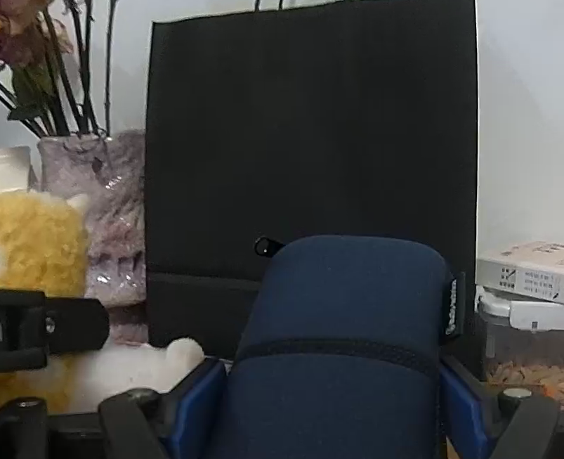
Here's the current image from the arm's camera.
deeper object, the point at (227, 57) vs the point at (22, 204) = the point at (227, 57)
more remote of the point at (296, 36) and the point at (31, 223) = the point at (296, 36)
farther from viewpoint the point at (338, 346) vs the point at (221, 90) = the point at (221, 90)
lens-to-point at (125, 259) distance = 0.425 m
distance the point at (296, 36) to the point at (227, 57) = 0.054 m
